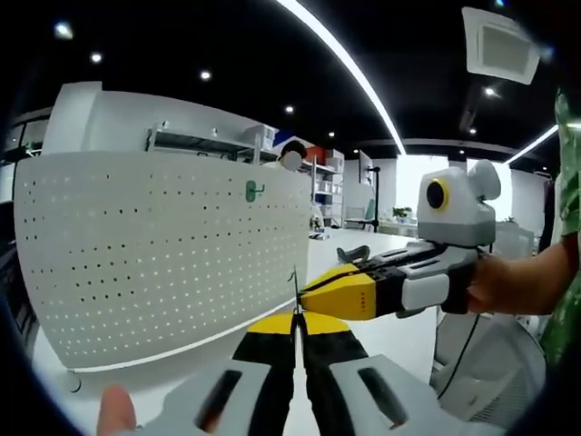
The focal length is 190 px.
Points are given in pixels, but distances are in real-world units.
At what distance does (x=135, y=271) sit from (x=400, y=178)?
19.589 ft

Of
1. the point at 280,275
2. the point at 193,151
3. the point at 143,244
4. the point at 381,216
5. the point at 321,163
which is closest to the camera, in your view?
the point at 143,244

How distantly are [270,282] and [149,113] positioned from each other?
2.85 meters

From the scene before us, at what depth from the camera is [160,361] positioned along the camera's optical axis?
22.4cm

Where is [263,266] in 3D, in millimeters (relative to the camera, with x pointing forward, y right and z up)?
(440, -74, -103)

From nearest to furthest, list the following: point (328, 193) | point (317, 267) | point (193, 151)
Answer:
point (317, 267), point (193, 151), point (328, 193)

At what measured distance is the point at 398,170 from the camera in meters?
5.01

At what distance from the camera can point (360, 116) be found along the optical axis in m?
3.53

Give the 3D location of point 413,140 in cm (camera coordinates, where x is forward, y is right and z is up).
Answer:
(384.9, 298.6, 207.6)

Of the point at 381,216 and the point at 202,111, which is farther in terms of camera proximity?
the point at 381,216

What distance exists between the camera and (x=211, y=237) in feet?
1.08

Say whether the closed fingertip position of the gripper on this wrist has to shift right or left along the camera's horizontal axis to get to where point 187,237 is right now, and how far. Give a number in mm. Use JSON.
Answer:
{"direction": "left", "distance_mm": 181}

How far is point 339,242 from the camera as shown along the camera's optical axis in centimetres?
141.1

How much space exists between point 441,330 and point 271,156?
3.10 metres

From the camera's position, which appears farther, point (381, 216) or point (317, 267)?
point (381, 216)

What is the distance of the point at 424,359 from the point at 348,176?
548.7 cm

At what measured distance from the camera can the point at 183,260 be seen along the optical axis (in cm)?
28.8

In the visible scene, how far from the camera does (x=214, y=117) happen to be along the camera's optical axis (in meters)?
2.62

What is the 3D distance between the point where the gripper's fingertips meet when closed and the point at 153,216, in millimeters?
254

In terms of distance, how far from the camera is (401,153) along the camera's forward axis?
182.15 inches

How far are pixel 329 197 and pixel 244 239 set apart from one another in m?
4.50

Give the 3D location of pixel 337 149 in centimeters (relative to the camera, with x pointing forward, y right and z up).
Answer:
(530.3, 124.7, 216.6)

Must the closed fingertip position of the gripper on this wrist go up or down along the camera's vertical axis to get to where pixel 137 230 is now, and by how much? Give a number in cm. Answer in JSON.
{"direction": "up", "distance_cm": 3.9}

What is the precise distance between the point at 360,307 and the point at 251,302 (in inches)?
14.44

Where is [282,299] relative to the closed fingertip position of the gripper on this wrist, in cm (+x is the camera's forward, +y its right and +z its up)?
(38.6, -3.2, -16.5)

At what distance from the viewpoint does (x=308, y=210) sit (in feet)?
1.82

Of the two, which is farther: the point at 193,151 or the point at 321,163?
the point at 321,163
